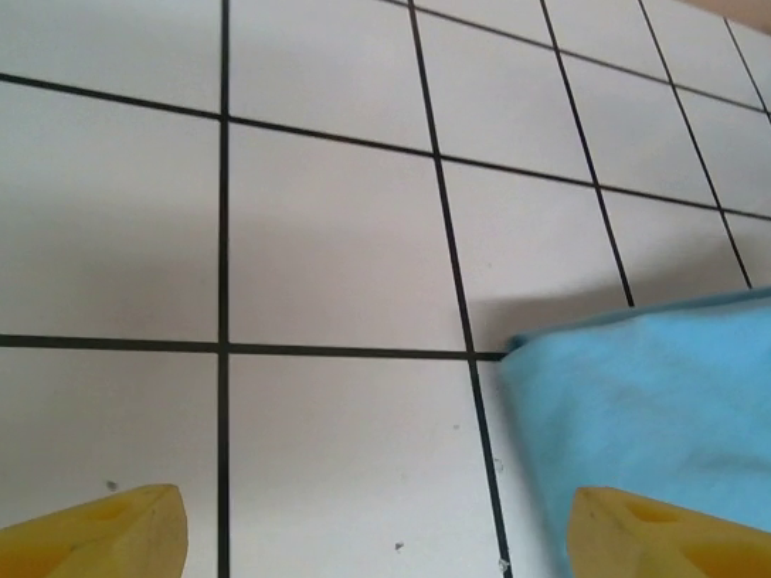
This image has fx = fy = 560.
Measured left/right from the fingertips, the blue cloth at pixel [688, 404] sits 12.9 cm to the right.
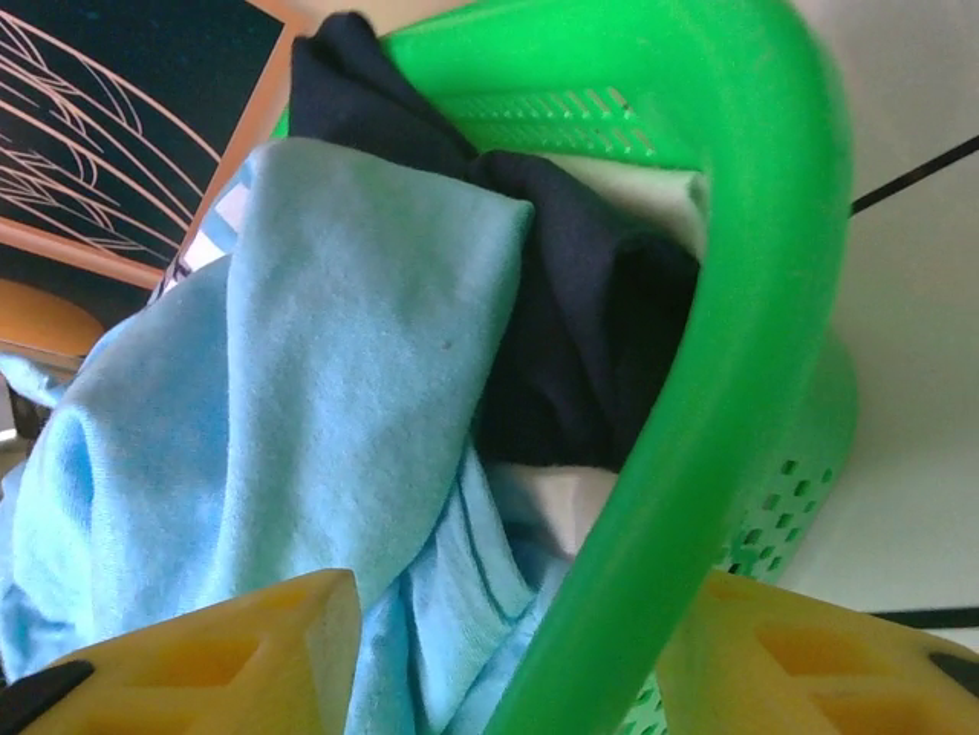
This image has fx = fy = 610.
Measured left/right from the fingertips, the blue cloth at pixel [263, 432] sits 4.6 cm to the left.
